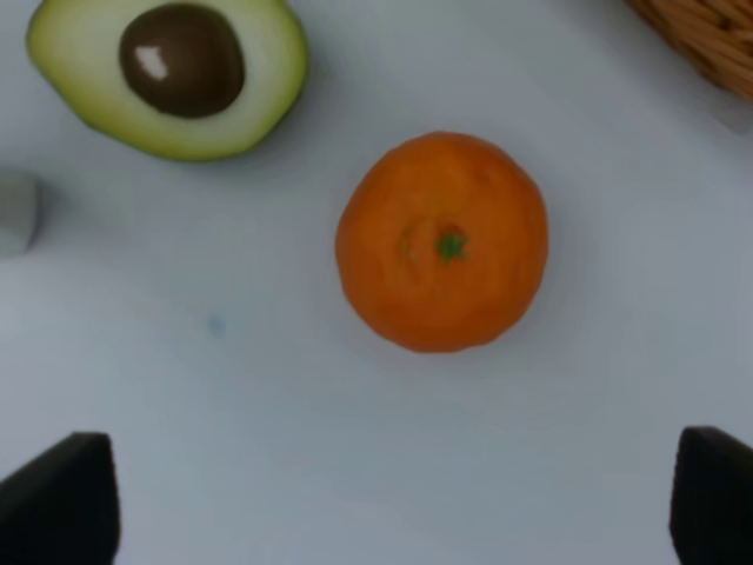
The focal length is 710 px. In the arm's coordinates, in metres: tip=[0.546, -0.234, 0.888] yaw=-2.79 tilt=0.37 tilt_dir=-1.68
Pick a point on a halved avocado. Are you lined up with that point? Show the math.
Halved avocado: at (171, 71)
Going straight down, the gripper lands at: (319, 340)
Gap right in the picture ≈ -0.048 m
Gap up in the picture ≈ 0.091 m
Picture right, in the arm's axes = (cos(yaw), sin(yaw)) = (cos(-2.79), sin(-2.79)) = (-0.939, -0.344)
Picture up, in the arm's axes = (-sin(yaw), cos(yaw)) = (0.344, -0.939)
Move = gap right · picture right + gap up · picture up = -0.048 · (-0.939, -0.344) + 0.091 · (0.344, -0.939) = (0.076, -0.069) m
Target = tip + move = (0.546, -0.234) + (0.076, -0.069) = (0.622, -0.303) m
Distance to move = √(0.076² + (-0.069)²) = 0.103 m
Lined up (within 0.02 m)? 0.103 ≥ 0.02, so no
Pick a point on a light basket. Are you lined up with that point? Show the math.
Light basket: at (706, 40)
Going straight down, the gripper lands at: (319, 340)
Gap right in the picture ≈ 0.121 m
Gap up in the picture ≈ 0.103 m
Picture right, in the arm's axes = (cos(yaw), sin(yaw)) = (cos(-2.79), sin(-2.79)) = (-0.939, -0.344)
Picture up, in the arm's axes = (-sin(yaw), cos(yaw)) = (0.344, -0.939)
Move = gap right · picture right + gap up · picture up = 0.121 · (-0.939, -0.344) + 0.103 · (0.344, -0.939) = (-0.078, -0.138) m
Target = tip + move = (0.546, -0.234) + (-0.078, -0.138) = (0.468, -0.372) m
Distance to move = √((-0.078)² + (-0.138)²) = 0.159 m
Lined up (within 0.02 m)? 0.159 ≥ 0.02, so no
